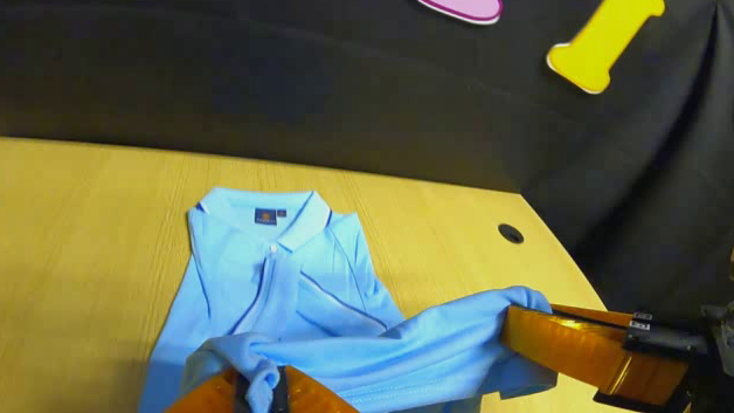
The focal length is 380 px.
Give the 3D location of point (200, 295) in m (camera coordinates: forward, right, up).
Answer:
(0.316, -0.150, -0.095)

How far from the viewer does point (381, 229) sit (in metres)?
0.500

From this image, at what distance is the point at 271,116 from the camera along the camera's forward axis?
0.470 m

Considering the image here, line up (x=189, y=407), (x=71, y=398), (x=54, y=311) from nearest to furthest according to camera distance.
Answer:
(x=189, y=407) → (x=71, y=398) → (x=54, y=311)

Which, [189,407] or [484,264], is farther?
[484,264]

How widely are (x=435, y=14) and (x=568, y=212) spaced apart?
0.620 m

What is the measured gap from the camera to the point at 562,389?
362mm

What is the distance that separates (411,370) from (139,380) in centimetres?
21.5

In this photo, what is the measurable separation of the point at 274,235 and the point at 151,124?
0.242 m

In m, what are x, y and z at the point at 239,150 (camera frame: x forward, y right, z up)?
(0.510, -0.179, 0.091)

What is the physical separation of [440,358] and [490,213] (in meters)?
0.501

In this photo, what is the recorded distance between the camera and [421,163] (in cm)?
61.5

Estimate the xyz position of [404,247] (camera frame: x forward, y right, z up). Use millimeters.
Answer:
(486, 50, -59)

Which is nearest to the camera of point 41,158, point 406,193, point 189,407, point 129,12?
point 189,407

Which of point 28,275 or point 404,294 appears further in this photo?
point 404,294

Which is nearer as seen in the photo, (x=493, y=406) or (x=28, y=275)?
(x=28, y=275)

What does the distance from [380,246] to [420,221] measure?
0.324 ft

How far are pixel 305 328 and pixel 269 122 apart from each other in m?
0.305

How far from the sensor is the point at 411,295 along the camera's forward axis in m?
0.418

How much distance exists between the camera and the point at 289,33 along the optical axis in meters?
0.370

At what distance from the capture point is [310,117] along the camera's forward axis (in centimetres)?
48.8

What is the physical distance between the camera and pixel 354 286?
15.32 inches

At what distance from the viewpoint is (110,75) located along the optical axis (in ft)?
1.132
